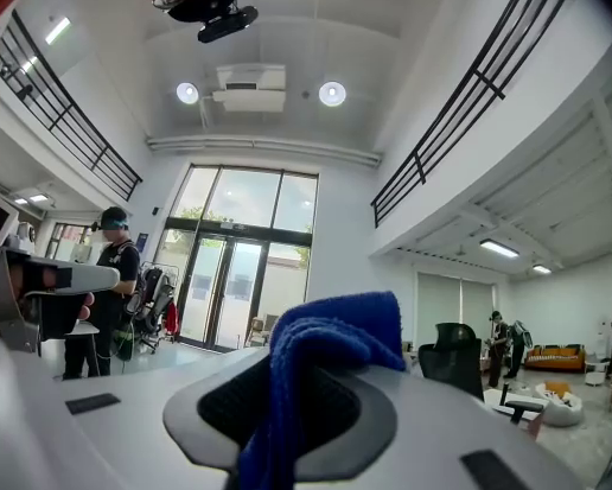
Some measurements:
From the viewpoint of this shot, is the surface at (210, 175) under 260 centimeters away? no
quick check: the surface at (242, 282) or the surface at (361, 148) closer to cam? The surface at (242, 282) is nearer the lens.
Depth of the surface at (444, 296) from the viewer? Its depth is about 377 centimeters.
